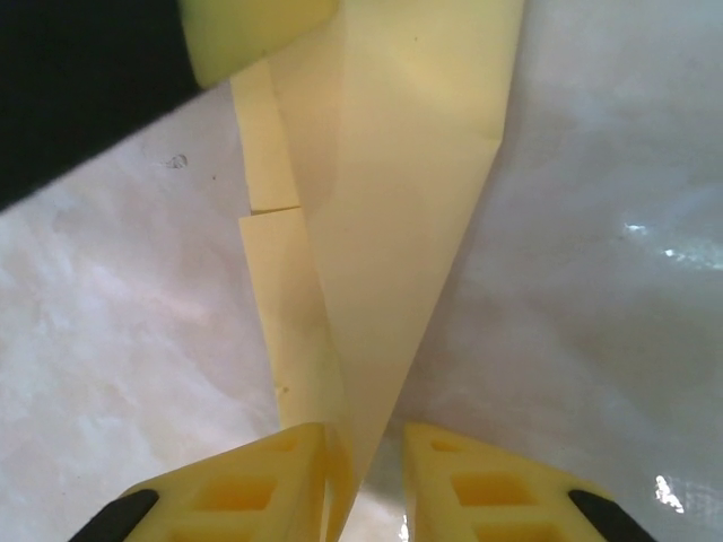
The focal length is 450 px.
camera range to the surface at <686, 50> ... 2.7 in
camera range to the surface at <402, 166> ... 3.0 in
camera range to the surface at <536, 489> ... 2.5 in
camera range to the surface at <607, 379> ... 3.2 in
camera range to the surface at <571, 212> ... 3.0 in
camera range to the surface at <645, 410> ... 3.1 in
